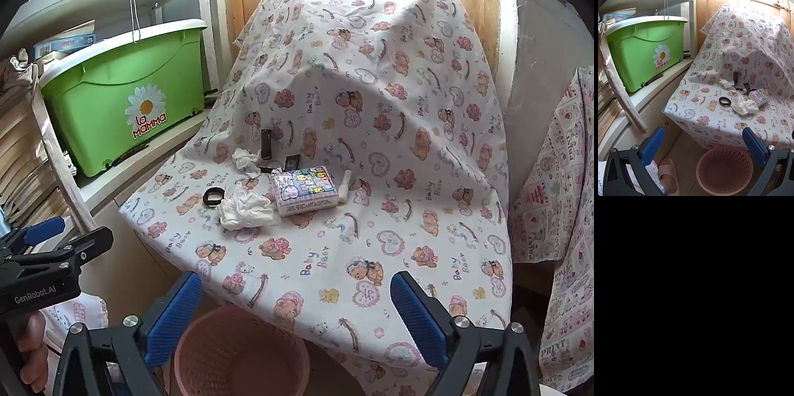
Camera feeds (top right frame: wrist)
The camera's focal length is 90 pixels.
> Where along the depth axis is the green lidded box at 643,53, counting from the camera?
About 27.0 centimetres.
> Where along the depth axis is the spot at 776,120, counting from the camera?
About 19.3 centimetres.
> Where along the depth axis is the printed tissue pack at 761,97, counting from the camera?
About 23.7 centimetres.
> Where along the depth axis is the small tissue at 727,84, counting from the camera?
About 32.0 centimetres.
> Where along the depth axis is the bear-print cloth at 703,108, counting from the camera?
About 26.2 centimetres.
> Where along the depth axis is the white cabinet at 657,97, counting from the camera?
About 35.3 centimetres.
